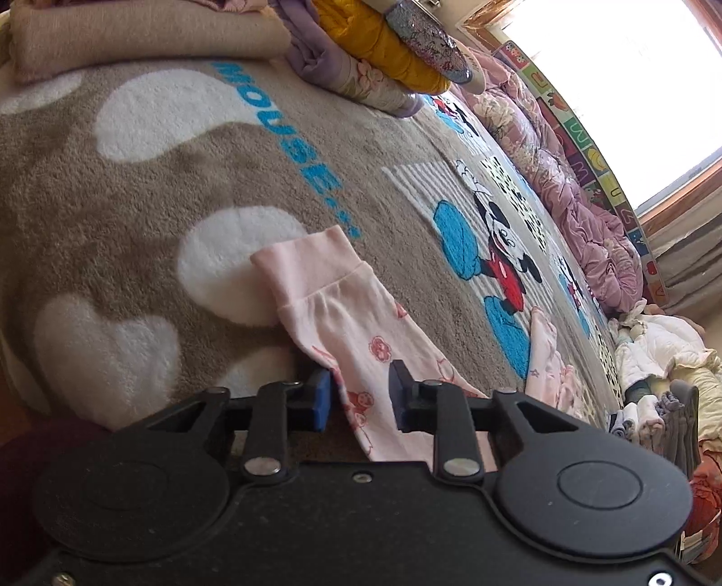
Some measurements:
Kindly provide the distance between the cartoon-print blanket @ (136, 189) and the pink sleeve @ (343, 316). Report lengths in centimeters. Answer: 12.3cm
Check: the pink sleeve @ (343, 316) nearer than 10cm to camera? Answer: nope
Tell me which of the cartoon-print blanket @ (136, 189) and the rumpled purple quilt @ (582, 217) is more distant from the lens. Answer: the rumpled purple quilt
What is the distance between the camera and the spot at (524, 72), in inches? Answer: 52.2in
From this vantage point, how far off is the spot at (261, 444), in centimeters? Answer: 6.5cm
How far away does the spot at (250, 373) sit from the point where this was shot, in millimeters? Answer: 134mm
